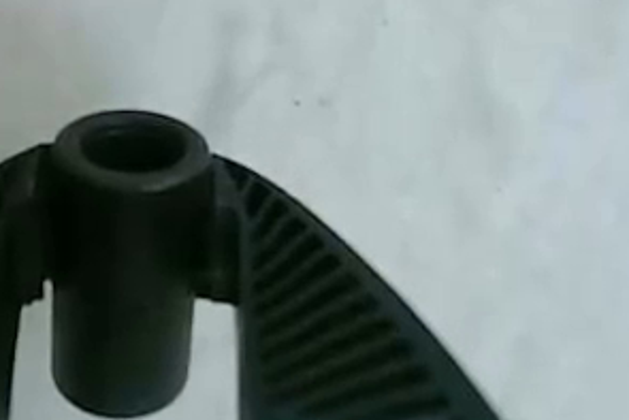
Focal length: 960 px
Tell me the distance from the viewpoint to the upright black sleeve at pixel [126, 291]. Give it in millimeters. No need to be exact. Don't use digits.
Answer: One hundred twenty-three millimetres.
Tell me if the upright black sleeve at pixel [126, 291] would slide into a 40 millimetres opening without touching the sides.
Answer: Yes.
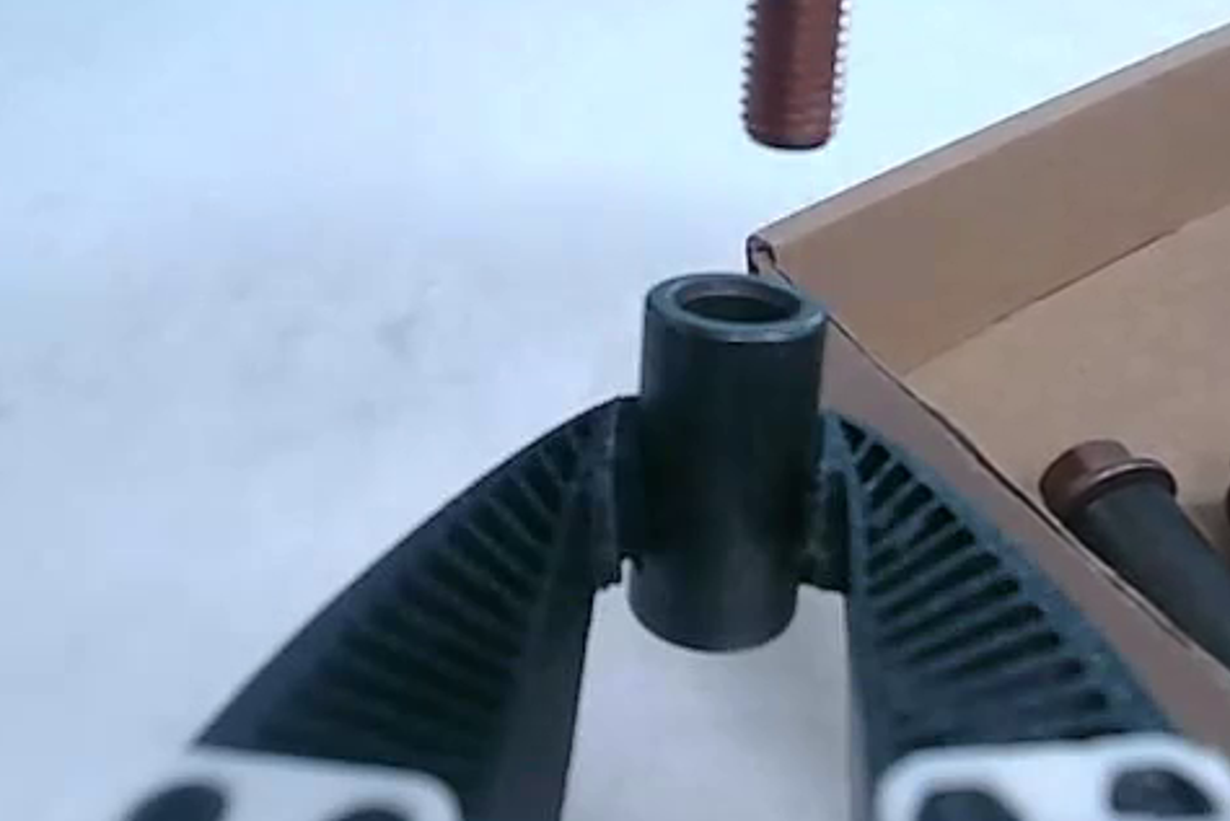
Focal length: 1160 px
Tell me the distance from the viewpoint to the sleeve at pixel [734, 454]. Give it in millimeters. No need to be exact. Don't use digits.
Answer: One hundred sixteen millimetres.
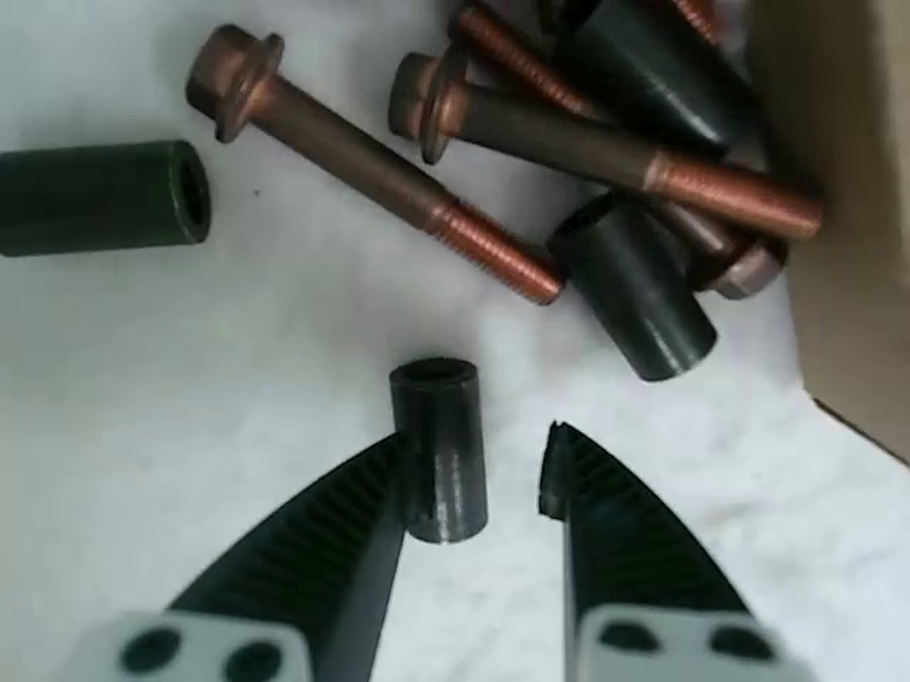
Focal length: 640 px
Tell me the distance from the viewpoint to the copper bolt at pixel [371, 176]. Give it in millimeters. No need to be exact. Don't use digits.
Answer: One hundred twenty-two millimetres.
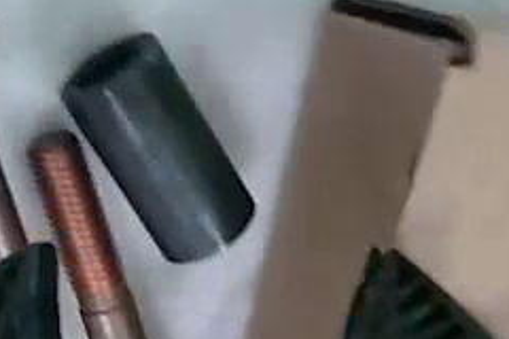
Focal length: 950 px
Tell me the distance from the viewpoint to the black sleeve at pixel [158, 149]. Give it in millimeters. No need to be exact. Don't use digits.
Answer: One hundred forty-five millimetres.
